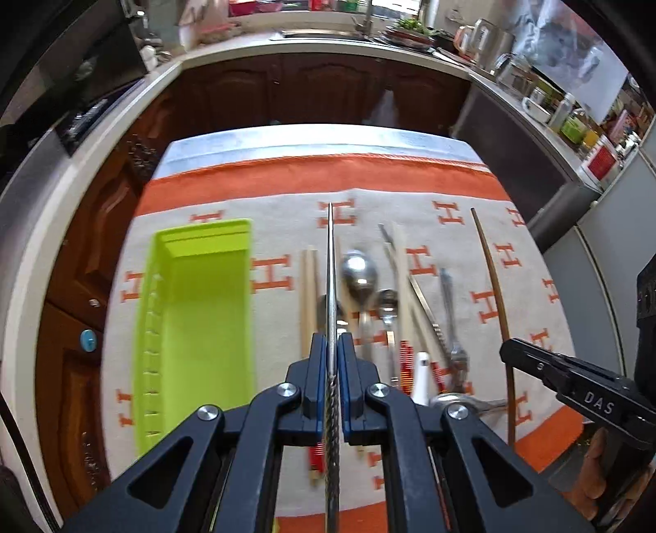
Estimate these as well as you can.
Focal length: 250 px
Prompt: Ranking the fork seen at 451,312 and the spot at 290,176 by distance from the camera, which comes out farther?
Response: The spot at 290,176

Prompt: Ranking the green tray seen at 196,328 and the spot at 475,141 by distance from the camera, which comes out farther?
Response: The spot at 475,141

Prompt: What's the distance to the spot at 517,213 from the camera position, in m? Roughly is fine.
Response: Approx. 0.35 meters

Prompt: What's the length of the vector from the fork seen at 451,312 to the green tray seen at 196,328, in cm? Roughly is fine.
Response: Approx. 28 centimeters

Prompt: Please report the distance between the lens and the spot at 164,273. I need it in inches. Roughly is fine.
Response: Approx. 10 inches

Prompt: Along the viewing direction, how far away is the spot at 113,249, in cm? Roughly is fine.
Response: Approx. 37 centimeters

